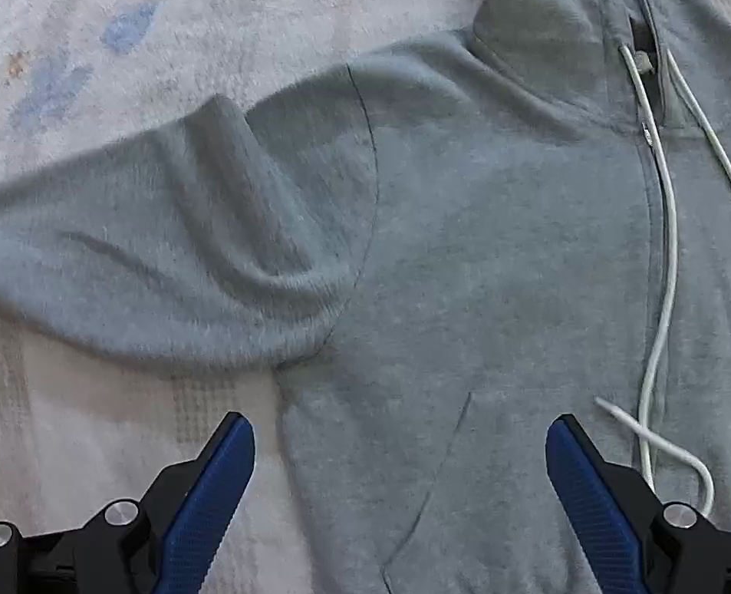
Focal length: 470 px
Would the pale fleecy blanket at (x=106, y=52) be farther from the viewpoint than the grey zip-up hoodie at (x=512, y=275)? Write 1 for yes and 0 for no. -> 1
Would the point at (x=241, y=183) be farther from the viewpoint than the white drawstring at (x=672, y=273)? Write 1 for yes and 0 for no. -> 1
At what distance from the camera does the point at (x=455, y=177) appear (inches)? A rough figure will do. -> 12 inches
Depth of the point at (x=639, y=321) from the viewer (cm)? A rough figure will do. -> 29 centimetres
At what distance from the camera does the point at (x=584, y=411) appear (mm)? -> 287 millimetres
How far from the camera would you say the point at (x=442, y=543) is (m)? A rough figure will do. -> 0.29 metres
